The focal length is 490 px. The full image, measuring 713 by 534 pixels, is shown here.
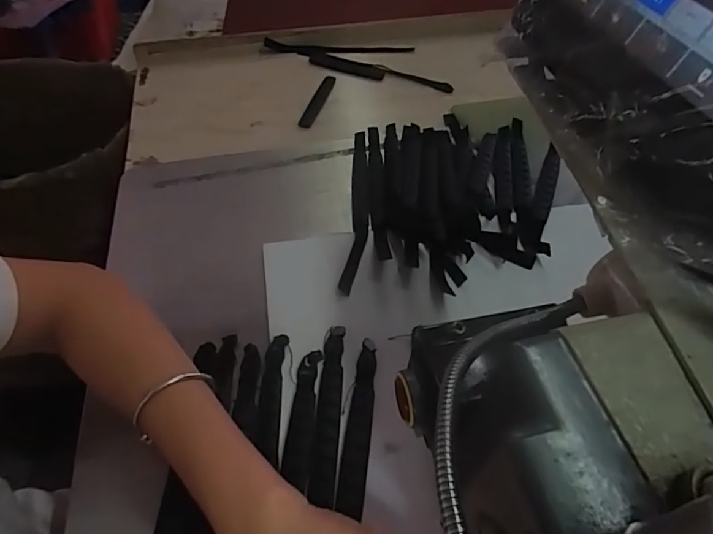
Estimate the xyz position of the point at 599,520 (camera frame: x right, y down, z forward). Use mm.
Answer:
(57, 59, 124)

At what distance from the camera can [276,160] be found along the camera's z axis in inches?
21.66

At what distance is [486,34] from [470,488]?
2.443 ft

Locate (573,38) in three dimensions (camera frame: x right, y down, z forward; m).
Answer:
(0.098, -0.104, 0.218)

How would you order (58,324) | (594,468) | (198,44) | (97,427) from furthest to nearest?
(198,44) > (97,427) > (58,324) > (594,468)

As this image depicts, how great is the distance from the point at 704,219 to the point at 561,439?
0.279 ft

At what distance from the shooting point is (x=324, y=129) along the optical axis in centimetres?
59.5

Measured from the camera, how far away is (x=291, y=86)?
62.9 centimetres

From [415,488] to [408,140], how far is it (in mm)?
385

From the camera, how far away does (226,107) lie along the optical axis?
60.4 centimetres

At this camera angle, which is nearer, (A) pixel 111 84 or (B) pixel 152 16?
(A) pixel 111 84

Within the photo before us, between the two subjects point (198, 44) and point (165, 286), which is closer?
point (165, 286)

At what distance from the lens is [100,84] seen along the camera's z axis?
67.7 cm

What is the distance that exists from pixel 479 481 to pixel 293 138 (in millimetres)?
499

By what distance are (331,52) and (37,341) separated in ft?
1.799

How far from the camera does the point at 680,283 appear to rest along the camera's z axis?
0.512ft

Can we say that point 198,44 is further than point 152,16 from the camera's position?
No

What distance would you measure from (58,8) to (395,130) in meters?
0.800

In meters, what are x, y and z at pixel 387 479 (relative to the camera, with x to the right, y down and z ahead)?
(0.020, 0.143, 0.346)

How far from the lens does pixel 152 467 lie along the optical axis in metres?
0.439

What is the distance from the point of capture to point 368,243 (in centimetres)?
47.3

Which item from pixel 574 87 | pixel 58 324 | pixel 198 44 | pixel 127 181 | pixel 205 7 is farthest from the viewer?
pixel 205 7

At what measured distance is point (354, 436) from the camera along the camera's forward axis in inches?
14.10
